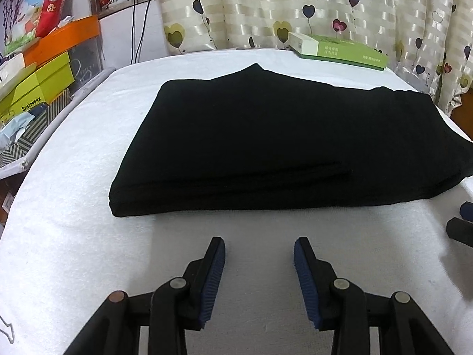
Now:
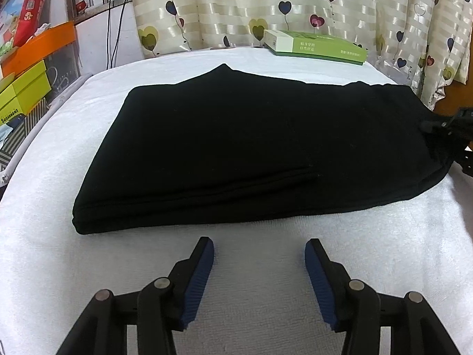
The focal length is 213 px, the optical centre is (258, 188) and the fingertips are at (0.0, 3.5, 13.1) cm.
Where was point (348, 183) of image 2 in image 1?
[376, 178]
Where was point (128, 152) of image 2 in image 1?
[167, 139]
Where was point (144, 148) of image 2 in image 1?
[183, 136]
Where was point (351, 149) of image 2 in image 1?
[377, 149]
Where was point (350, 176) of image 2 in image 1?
[378, 173]
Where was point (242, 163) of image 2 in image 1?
[280, 155]
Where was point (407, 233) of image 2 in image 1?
[427, 228]
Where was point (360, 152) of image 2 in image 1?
[386, 152]
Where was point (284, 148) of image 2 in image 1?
[318, 144]
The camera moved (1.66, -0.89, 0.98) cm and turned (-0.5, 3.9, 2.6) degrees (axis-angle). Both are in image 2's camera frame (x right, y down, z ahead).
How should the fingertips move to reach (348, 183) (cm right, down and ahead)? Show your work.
Match in image 1: (376, 178)
Lens distortion: too large to triangulate
Estimated depth ~ 14.4 cm
Right of the camera ~ 6.5 cm
Down from the camera ~ -0.4 cm
Offset = (right, down, depth) - fingertips = (6.5, -0.4, 14.4) - (0.0, 3.5, 13.1) = (6.5, -3.9, 1.3) cm
Between the fingers? no
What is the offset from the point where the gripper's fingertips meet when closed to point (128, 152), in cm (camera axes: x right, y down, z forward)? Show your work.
Match in image 1: (167, 139)
Lens distortion: too large to triangulate
Estimated depth ~ 15.7 cm
Right of the camera ~ -11.2 cm
Down from the camera ~ -3.1 cm
Offset = (right, down, depth) - fingertips = (-11.2, -3.1, 15.7) - (0.0, 3.5, 13.1) = (-11.2, -6.6, 2.6) cm
Between the fingers? no
